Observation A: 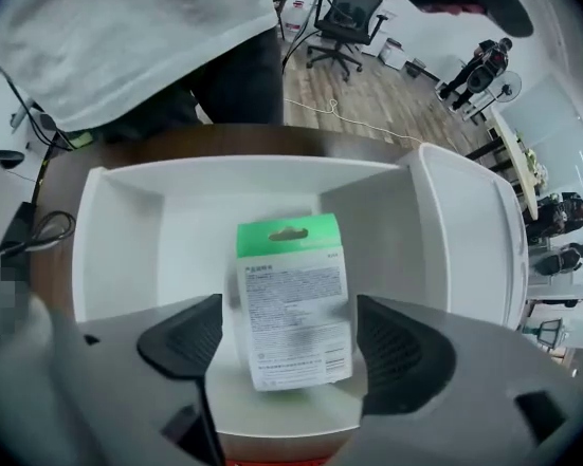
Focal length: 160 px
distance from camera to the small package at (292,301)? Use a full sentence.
Looking through the camera, the small package at (292,301) is about 9.8 cm away.
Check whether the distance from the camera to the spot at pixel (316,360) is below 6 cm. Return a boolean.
False
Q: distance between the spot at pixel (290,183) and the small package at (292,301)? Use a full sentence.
The distance separating the spot at pixel (290,183) and the small package at (292,301) is roughly 8.2 cm.
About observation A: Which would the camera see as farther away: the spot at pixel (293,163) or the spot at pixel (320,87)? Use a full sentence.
Measured from the camera, the farther of the spot at pixel (293,163) and the spot at pixel (320,87) is the spot at pixel (320,87).
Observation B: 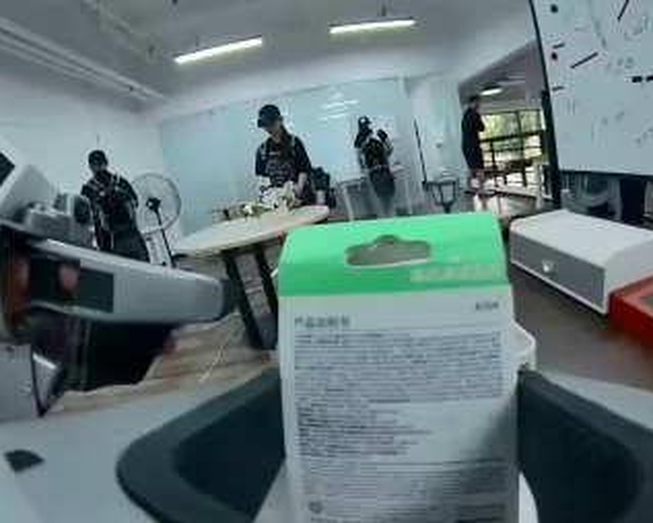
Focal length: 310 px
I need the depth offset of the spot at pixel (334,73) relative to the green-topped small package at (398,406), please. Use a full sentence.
The extra depth of the spot at pixel (334,73) over the green-topped small package at (398,406) is 454.2 cm.
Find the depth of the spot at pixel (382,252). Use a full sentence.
Seen from the camera, the spot at pixel (382,252) lies at a depth of 8.9 cm.
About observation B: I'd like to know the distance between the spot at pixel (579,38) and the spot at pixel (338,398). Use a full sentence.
The direct distance between the spot at pixel (579,38) and the spot at pixel (338,398) works out to 115.9 cm.
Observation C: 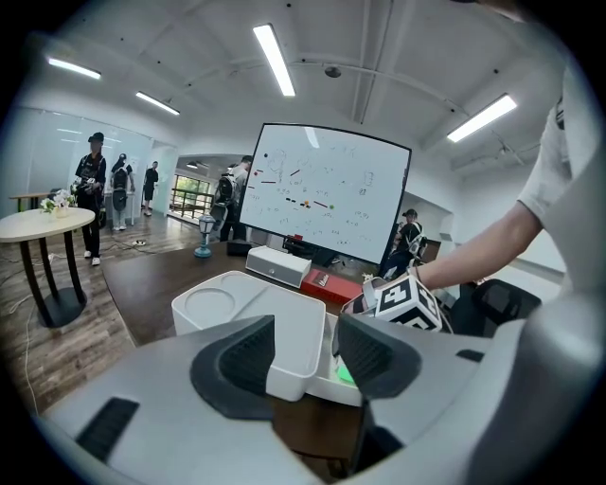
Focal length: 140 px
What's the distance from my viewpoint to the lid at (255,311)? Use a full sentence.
The range from the camera to the lid at (255,311) is 24.3 cm.
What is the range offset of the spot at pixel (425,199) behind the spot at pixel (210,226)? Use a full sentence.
The depth gap between the spot at pixel (210,226) and the farther spot at pixel (425,199) is 196.9 cm.
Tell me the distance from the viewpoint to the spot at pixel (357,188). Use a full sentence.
The spot at pixel (357,188) has a depth from the camera of 91.6 cm.
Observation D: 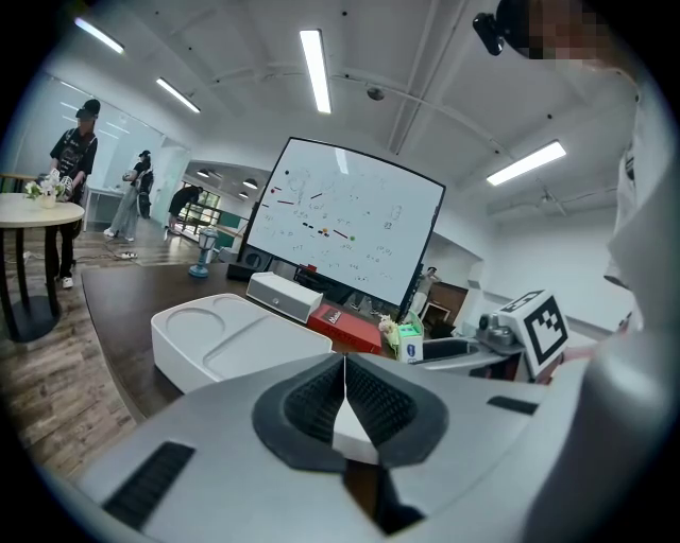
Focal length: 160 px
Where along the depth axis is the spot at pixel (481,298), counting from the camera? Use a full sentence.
The distance from the camera to the spot at pixel (481,298) is 281.3 cm.
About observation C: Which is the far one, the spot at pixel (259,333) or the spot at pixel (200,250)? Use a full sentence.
Measured from the camera, the farther of the spot at pixel (259,333) and the spot at pixel (200,250) is the spot at pixel (200,250).
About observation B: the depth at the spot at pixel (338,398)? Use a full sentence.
The distance between the lens and the spot at pixel (338,398) is 8.7 cm.
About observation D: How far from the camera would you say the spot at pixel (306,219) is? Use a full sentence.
The photo places the spot at pixel (306,219) at a depth of 101.5 cm.
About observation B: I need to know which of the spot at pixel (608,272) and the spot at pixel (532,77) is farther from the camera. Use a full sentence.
Checking the spot at pixel (608,272) against the spot at pixel (532,77), the farther from the camera turns out to be the spot at pixel (532,77).
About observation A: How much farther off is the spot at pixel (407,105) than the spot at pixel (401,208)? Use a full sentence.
The range offset of the spot at pixel (407,105) beyond the spot at pixel (401,208) is 119.9 cm.
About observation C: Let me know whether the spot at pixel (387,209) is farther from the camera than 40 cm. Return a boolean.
True
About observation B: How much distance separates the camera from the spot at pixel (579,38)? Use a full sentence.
The spot at pixel (579,38) sits 60.0 cm from the camera.
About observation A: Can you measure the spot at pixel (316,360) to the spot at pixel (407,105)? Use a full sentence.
The 3D distance between the spot at pixel (316,360) and the spot at pixel (407,105) comes to 238.5 cm.
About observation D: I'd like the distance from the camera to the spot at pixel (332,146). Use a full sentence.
The estimated depth of the spot at pixel (332,146) from the camera is 96.3 cm.
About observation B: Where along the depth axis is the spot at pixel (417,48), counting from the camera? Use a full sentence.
The camera sees the spot at pixel (417,48) at a depth of 448.7 cm.
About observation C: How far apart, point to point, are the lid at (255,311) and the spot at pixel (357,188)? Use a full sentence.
The estimated distance from the spot at pixel (357,188) to the lid at (255,311) is 95.9 cm.
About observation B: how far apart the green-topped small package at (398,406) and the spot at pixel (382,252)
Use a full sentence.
A string stretched from the green-topped small package at (398,406) to the spot at pixel (382,252) would measure 4.4 cm.
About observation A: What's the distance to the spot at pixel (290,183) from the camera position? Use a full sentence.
The camera sees the spot at pixel (290,183) at a depth of 11.4 cm.
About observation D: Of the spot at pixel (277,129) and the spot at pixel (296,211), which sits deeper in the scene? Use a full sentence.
Depth comparison of the spot at pixel (277,129) and the spot at pixel (296,211): the farther is the spot at pixel (277,129).
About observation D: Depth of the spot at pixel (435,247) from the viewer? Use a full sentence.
From where the picture was taken, the spot at pixel (435,247) is about 336.3 cm away.
